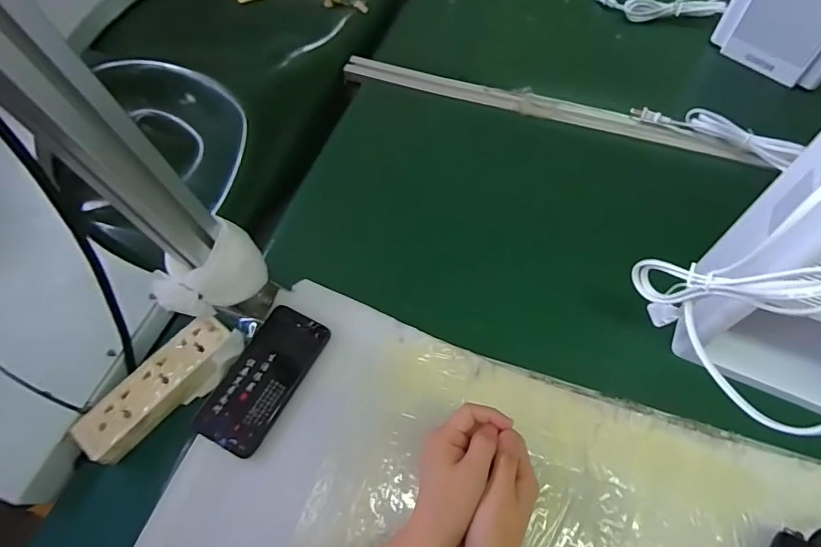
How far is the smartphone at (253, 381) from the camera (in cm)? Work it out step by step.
Edge pixels: (303, 315), (218, 445)
Real span across the line of sight ~ 17.1 cm
Span in the image = sqrt((303 - 218)**2 + (445 - 315)**2) = 155 px
Focal length ~ 450 px
Depth = focal length * real span / span in the image = 450 * 17.1 / 155 = 49.6 cm
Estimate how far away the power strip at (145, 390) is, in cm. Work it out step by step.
Edge pixels: (86, 456), (236, 330)
Real span across the line of sight ~ 21.1 cm
Span in the image = sqrt((236 - 86)**2 + (456 - 330)**2) = 196 px
Depth = focal length * real span / span in the image = 450 * 21.1 / 196 = 48.4 cm
